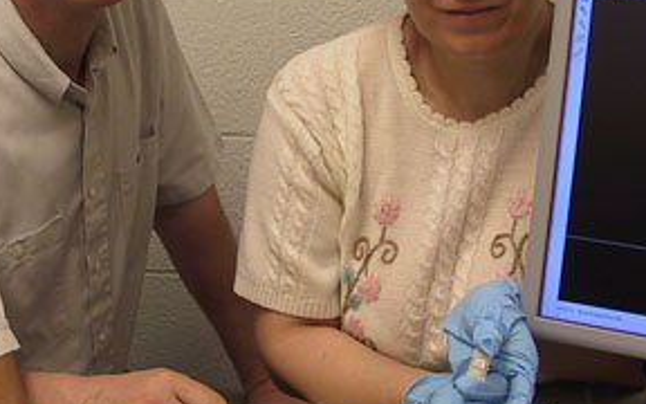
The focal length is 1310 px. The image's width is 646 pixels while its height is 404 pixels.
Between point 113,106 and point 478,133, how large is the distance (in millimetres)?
625

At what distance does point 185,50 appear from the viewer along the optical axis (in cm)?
225

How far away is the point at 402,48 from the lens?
4.98 feet

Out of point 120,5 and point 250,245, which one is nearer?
point 250,245

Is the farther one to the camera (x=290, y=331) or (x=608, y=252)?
(x=290, y=331)

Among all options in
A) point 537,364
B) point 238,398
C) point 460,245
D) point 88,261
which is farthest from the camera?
point 238,398

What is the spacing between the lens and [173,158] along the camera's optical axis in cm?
208

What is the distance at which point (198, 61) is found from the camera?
2.25 meters

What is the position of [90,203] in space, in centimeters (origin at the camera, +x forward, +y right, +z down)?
(184, -33, 0)

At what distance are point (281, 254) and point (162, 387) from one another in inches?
8.7

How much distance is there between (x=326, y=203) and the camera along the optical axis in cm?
148

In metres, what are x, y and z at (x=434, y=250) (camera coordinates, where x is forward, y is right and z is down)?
(1.45, 0.12, 0.05)

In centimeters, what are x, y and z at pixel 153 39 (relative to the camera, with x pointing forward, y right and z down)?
(199, -26, -25)

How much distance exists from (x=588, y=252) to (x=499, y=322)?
108 mm

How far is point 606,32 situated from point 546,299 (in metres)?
0.26

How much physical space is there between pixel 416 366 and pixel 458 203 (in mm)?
188

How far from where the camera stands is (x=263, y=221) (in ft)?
4.90

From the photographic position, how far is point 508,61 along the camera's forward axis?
1.48 metres

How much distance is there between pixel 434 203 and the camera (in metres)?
1.46

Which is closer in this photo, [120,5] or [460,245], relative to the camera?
[460,245]

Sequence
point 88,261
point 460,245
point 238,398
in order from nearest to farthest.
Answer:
point 460,245 → point 88,261 → point 238,398

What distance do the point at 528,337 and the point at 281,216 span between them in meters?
0.36

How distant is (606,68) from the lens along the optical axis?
121 cm
